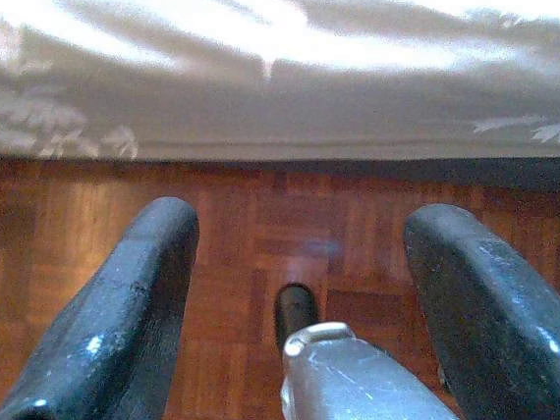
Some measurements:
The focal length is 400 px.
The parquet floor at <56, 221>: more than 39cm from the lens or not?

yes

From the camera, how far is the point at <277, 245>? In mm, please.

Close to 667mm.

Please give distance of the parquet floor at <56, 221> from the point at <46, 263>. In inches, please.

My estimate is 3.0in.

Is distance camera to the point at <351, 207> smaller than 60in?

yes

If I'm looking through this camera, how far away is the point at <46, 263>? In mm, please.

It's roughly 670mm from the lens.

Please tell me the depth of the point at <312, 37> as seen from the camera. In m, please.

0.245m or so.

